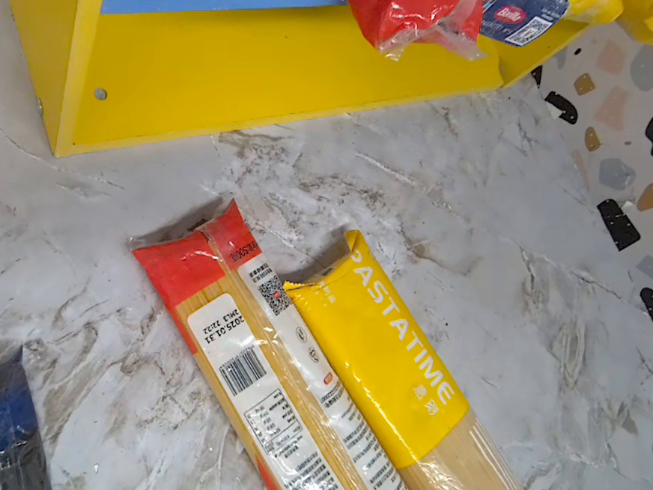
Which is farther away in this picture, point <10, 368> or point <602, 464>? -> point <602, 464>
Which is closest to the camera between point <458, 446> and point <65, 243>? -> point <65, 243>
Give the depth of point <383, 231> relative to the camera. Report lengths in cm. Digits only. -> 47
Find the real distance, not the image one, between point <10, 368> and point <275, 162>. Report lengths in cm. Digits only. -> 26
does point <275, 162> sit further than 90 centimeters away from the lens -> No.
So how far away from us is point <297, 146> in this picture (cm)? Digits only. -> 45
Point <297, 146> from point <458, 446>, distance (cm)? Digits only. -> 25
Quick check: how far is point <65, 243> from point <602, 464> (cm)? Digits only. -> 50
